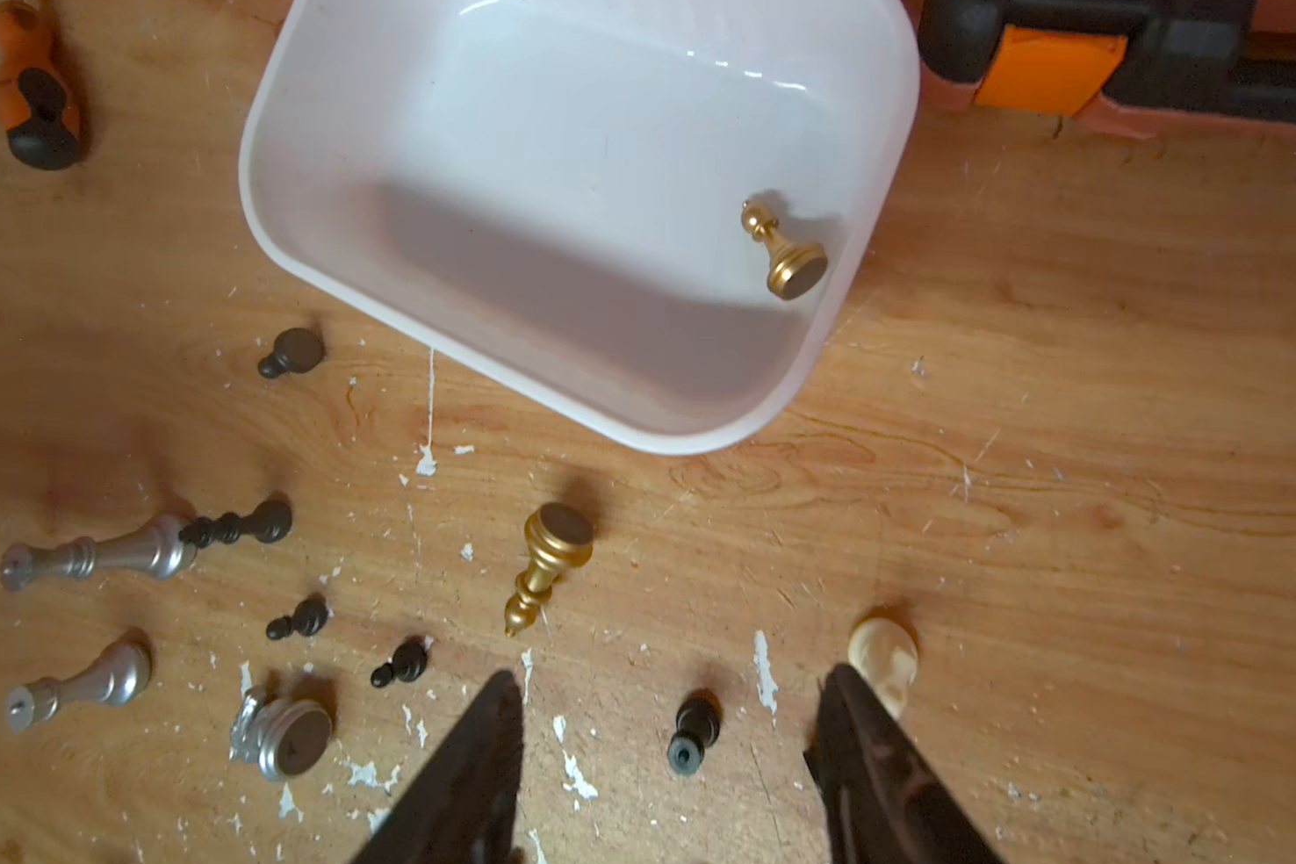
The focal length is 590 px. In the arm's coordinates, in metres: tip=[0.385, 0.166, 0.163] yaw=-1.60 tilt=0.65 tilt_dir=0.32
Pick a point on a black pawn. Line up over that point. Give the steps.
Black pawn: pixel (298, 349)
Spot straight below the gripper: (770, 556)
Error right in the picture ≈ -0.228 m
Error up in the picture ≈ 0.083 m
Picture right, in the arm's axes = (cos(yaw), sin(yaw)) = (cos(-1.60), sin(-1.60)) = (-0.029, -1.000)
Picture up, in the arm's axes = (-sin(yaw), cos(yaw)) = (1.000, -0.029)
Move = error right × picture right + error up × picture up = -0.228 × (-0.029, -1.000) + 0.083 × (1.000, -0.029) = (0.090, 0.226) m
Target = tip + move = (0.385, 0.166) + (0.090, 0.226) = (0.475, 0.392) m
Length of the move = √(0.090² + 0.226²) = 0.243 m
Lined up already (within 0.02 m)? 0.243 ≥ 0.02, so no
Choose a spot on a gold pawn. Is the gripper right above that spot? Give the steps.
Gold pawn: pixel (555, 532)
Spot straight below the gripper: (770, 556)
Error right in the picture ≈ -0.082 m
Error up in the picture ≈ 0.009 m
Picture right, in the arm's axes = (cos(yaw), sin(yaw)) = (cos(-1.60), sin(-1.60)) = (-0.029, -1.000)
Picture up, in the arm's axes = (-sin(yaw), cos(yaw)) = (1.000, -0.029)
Move = error right × picture right + error up × picture up = -0.082 × (-0.029, -1.000) + 0.009 × (1.000, -0.029) = (0.011, 0.082) m
Target = tip + move = (0.385, 0.166) + (0.011, 0.082) = (0.396, 0.248) m
Length of the move = √(0.011² + 0.082²) = 0.083 m
Lined up (within 0.02 m)? 0.083 ≥ 0.02, so no
